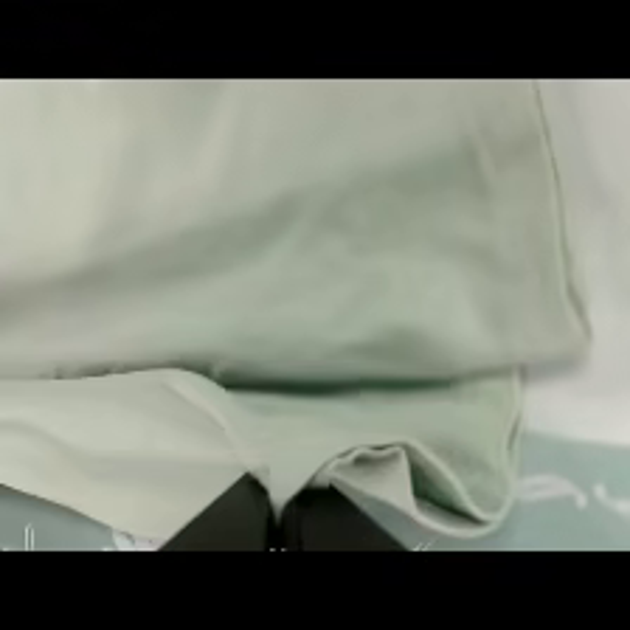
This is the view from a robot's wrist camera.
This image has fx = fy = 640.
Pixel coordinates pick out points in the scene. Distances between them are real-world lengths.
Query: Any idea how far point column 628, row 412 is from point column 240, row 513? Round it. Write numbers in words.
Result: fourteen centimetres
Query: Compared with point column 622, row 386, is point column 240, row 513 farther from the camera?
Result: no
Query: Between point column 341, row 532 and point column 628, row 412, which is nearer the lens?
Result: point column 341, row 532
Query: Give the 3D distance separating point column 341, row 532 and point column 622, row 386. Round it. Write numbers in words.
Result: twelve centimetres
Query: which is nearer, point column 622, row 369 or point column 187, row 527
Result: point column 187, row 527
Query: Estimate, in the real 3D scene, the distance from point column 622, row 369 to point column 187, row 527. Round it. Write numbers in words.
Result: fifteen centimetres
